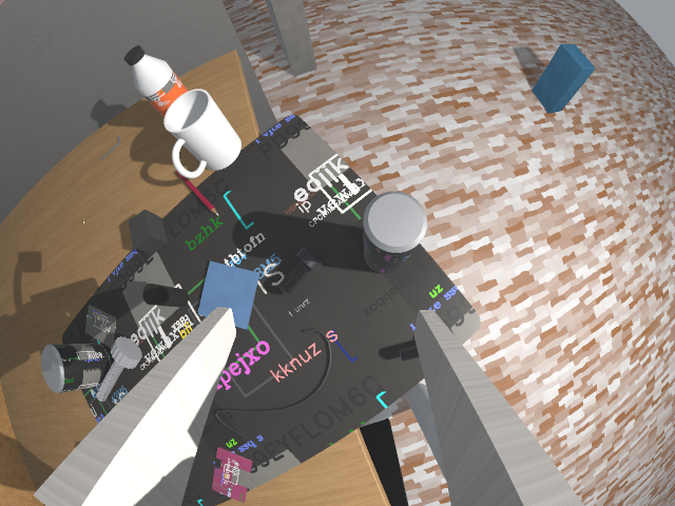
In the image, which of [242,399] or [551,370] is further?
[551,370]

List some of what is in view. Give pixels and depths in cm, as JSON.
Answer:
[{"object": "can", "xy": [392, 230], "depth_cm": 23.1}, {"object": "mug", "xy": [201, 135], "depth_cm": 32.6}, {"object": "pencil", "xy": [197, 193], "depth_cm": 39.8}, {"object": "bolt", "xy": [124, 357], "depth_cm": 32.3}, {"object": "tile", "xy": [229, 291], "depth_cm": 36.6}, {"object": "cylinder", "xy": [165, 295], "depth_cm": 32.0}]

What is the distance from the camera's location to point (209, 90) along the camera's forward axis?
17.81 inches

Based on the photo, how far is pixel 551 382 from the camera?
91.6 centimetres

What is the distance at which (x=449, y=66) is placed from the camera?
1.252 metres

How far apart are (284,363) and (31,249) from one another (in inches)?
27.67

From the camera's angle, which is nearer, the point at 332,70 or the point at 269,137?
the point at 269,137

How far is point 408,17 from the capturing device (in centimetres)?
136.1

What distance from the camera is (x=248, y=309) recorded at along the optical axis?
1.177 ft

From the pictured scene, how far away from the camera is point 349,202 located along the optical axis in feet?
1.248

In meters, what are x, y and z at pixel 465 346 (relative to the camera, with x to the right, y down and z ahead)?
(0.478, 0.348, 0.992)

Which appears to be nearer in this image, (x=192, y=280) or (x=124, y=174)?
(x=192, y=280)

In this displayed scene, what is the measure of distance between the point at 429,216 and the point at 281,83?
986mm

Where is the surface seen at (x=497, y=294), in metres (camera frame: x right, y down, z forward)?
(0.617, 0.161, 1.017)

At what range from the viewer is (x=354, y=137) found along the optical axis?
1202mm

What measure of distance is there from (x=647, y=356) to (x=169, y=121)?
6.664 ft

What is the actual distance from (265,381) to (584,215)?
1469 millimetres

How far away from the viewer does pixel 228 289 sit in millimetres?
366
